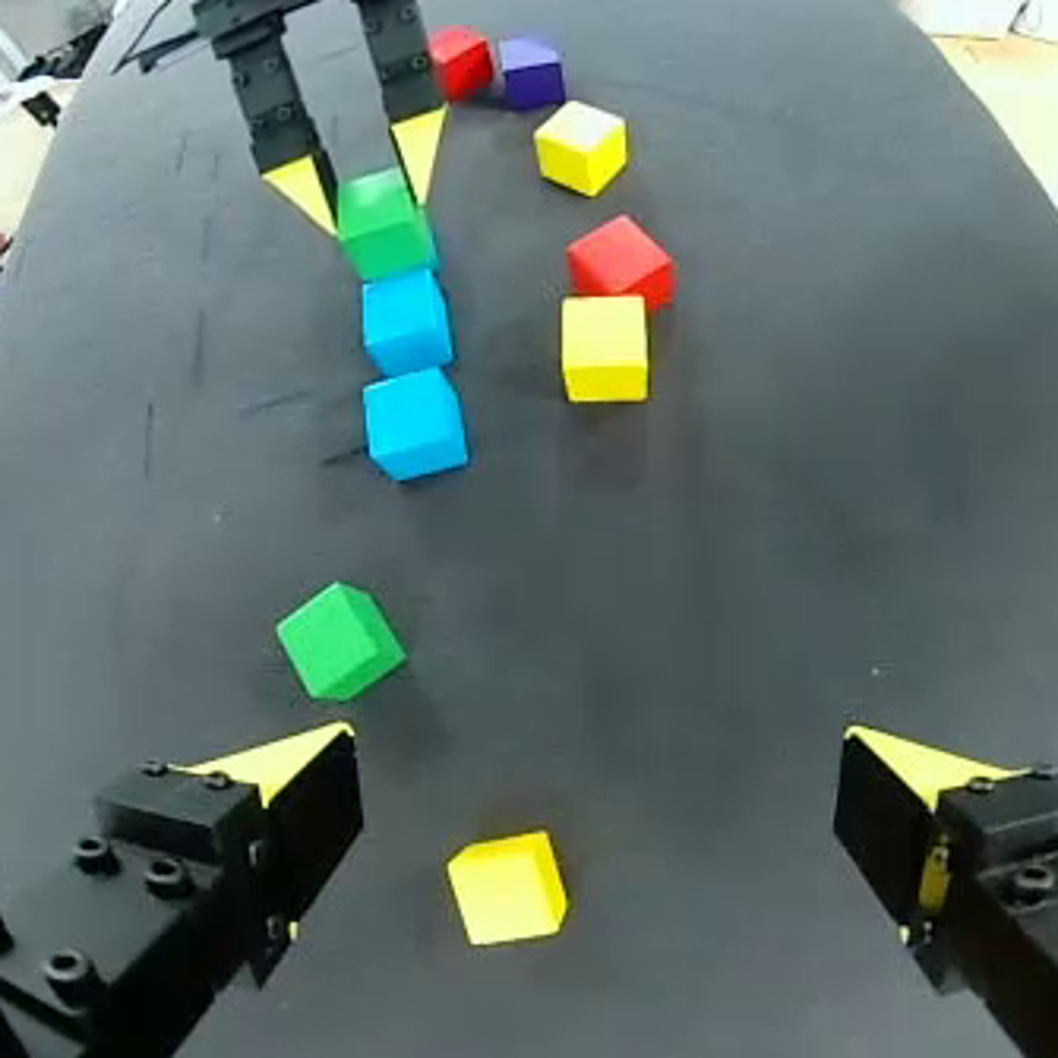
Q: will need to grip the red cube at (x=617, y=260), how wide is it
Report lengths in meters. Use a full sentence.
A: The true width of the red cube at (x=617, y=260) is 0.039 meters.
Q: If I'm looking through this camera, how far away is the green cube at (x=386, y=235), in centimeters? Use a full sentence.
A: Relative to the camera, the green cube at (x=386, y=235) sits at a depth of 22.8 centimeters.
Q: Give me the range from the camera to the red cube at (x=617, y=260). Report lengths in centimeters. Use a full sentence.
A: From the lens, the red cube at (x=617, y=260) is about 24.7 centimeters away.
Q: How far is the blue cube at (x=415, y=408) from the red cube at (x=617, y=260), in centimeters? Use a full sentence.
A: distance from the blue cube at (x=415, y=408) to the red cube at (x=617, y=260) is roughly 9.6 centimeters
